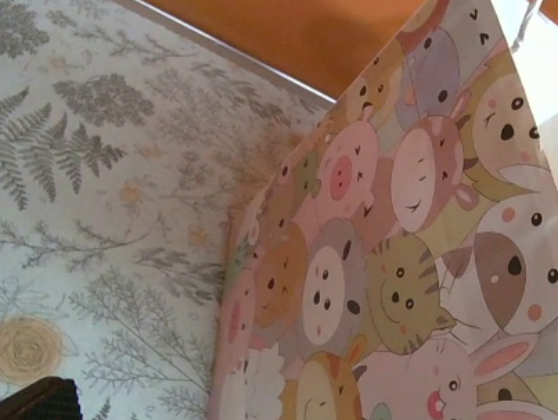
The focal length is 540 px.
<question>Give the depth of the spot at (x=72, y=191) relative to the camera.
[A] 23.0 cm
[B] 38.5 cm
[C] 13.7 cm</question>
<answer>[B] 38.5 cm</answer>
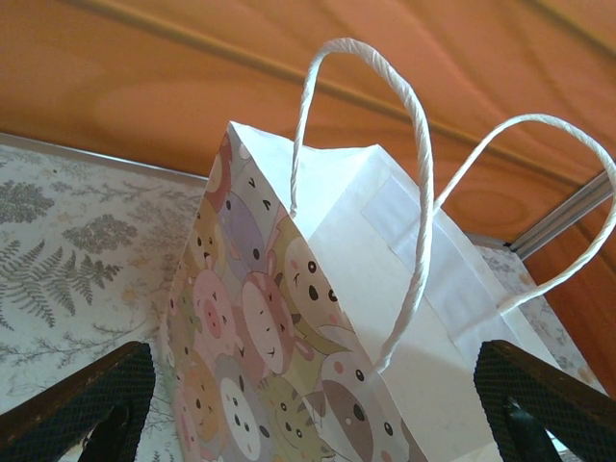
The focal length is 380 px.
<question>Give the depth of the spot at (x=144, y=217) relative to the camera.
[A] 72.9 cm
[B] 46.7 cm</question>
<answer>[B] 46.7 cm</answer>
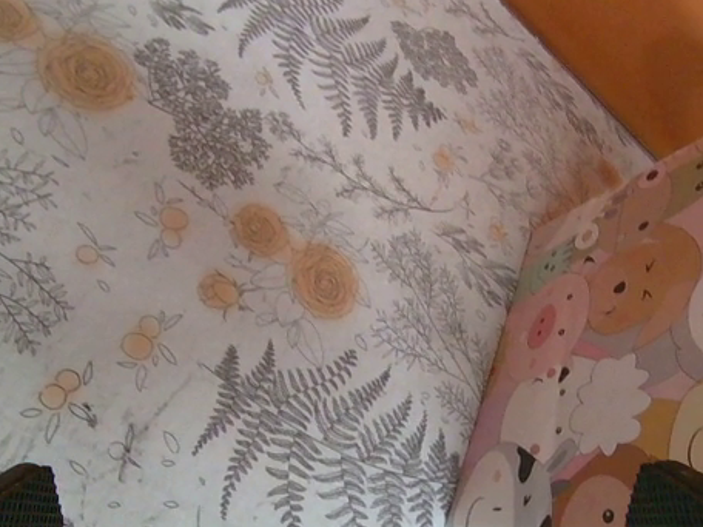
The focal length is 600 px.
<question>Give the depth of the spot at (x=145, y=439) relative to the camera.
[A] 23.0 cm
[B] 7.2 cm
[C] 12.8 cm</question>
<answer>[A] 23.0 cm</answer>
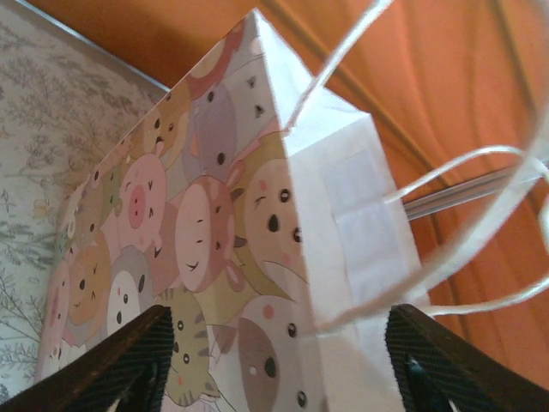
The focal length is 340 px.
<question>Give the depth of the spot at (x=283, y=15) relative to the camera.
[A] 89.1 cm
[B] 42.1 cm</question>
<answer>[B] 42.1 cm</answer>
